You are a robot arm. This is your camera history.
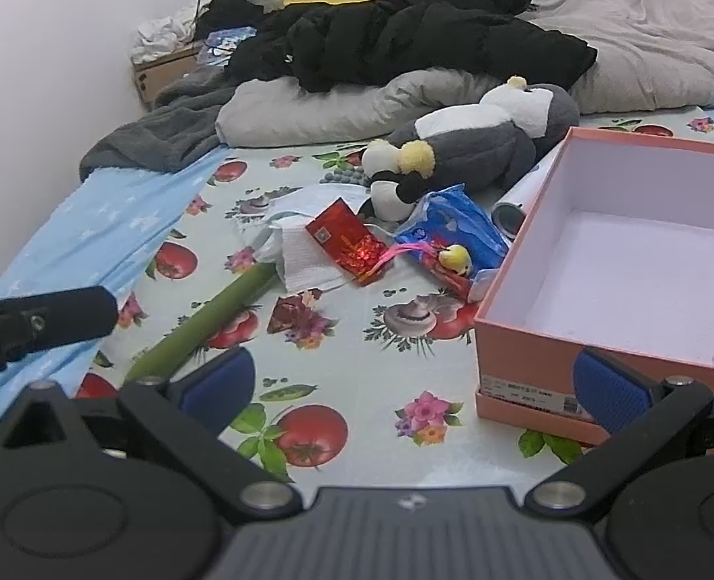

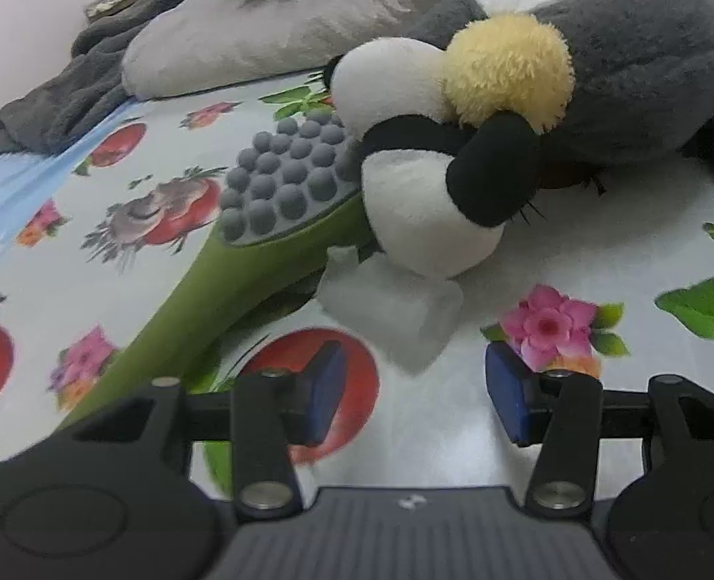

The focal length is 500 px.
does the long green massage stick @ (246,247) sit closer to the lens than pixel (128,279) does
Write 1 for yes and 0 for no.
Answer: 1
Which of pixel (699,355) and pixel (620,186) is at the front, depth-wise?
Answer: Pixel (699,355)
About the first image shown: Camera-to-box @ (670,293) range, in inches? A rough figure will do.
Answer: 18 in
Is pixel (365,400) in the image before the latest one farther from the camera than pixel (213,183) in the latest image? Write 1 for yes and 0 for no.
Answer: 1
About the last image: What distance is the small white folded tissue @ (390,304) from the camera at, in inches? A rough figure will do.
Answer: 8 in
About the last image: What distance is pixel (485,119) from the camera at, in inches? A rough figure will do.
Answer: 7 in
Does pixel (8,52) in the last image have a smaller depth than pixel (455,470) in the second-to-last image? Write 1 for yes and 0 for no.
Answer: 0
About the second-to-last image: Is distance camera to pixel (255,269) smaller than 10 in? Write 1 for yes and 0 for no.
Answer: 0
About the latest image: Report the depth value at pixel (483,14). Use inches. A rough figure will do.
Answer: 9 in
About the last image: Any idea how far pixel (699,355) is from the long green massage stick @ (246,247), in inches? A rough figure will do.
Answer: 8 in
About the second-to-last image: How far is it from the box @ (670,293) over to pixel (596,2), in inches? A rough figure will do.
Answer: 37 in
